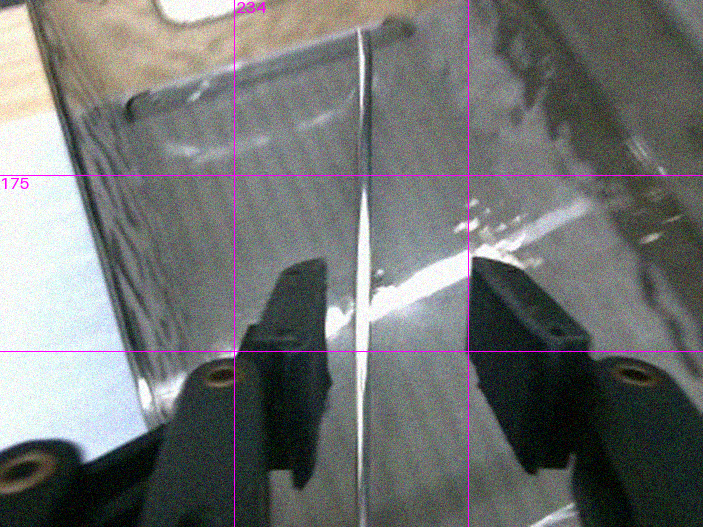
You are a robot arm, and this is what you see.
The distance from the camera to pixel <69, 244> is 20.0 cm.
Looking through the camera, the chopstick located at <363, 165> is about 21.8 cm away.
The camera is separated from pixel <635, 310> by 20.2 cm.
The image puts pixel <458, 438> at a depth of 18.0 cm.
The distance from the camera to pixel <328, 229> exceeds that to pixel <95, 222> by 8.1 cm.
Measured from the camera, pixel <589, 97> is 23.8 cm away.
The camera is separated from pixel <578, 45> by 25.0 cm.
